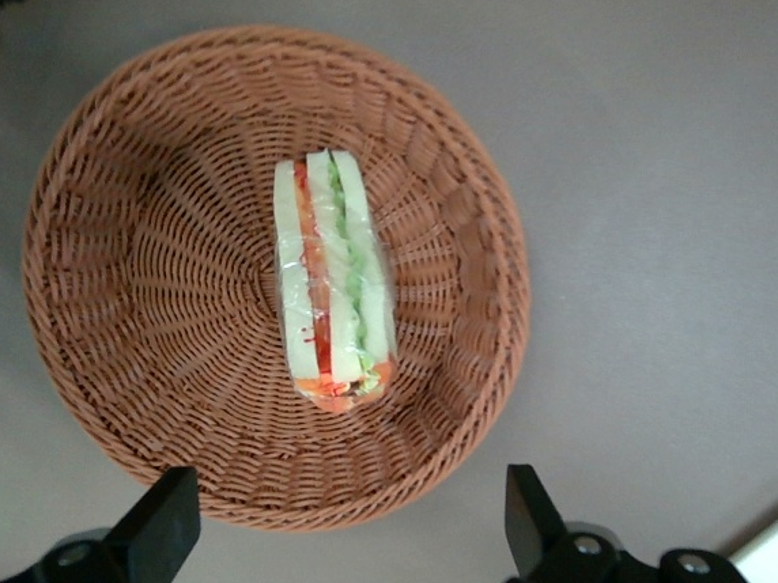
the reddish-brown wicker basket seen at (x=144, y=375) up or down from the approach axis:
Down.
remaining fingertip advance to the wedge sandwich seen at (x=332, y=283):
9.1 centimeters.
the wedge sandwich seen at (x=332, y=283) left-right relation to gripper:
Left.
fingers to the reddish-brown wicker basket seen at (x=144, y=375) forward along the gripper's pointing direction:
18.6 centimeters.
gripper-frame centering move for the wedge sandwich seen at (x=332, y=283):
Left by 2.8 centimeters / up by 4.7 centimeters.
